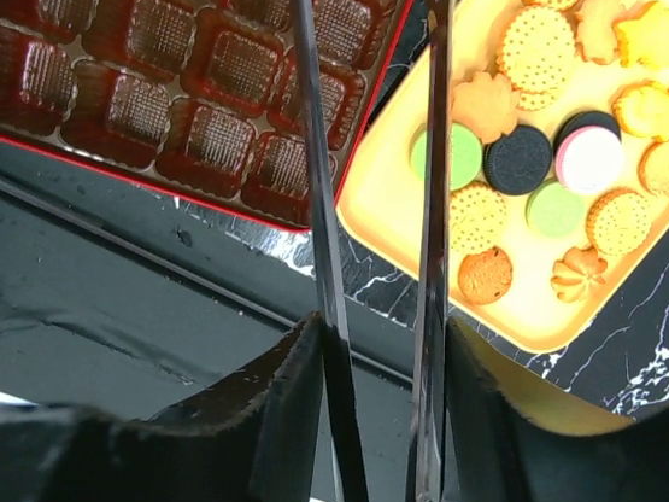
For the next grasp on the black cookie located at 518,161, shift left or shift right?
=> right
Do you know how far the fingertips are from the orange flower-shaped cookie located at 486,100? In inches, please.
=> 7.4
What distance is the yellow tray located at 381,198 from the robot's fingertips? In inches, please.
=> 6.7
In the direction the gripper is pointing, how far off is the black cookie located at 518,161? In inches, please.
=> 6.5
